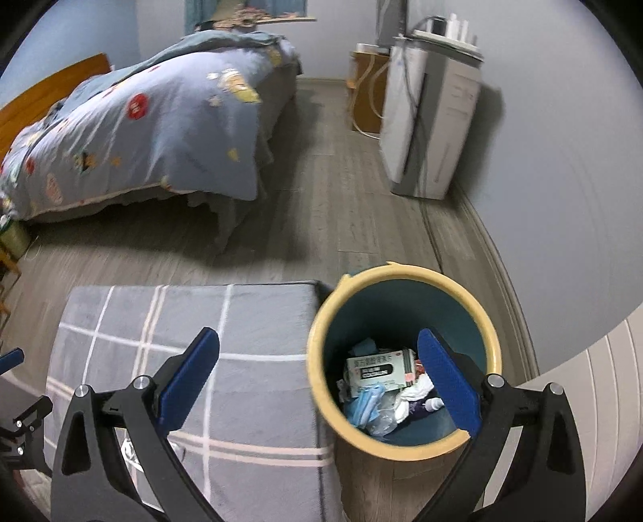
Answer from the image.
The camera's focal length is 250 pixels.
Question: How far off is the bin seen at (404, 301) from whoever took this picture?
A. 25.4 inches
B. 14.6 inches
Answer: B. 14.6 inches

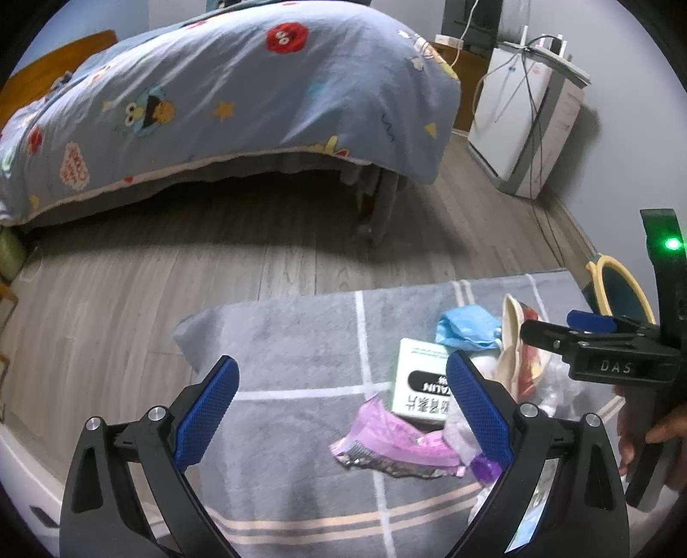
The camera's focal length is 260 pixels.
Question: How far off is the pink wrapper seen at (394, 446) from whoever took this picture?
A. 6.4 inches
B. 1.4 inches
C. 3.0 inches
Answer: A. 6.4 inches

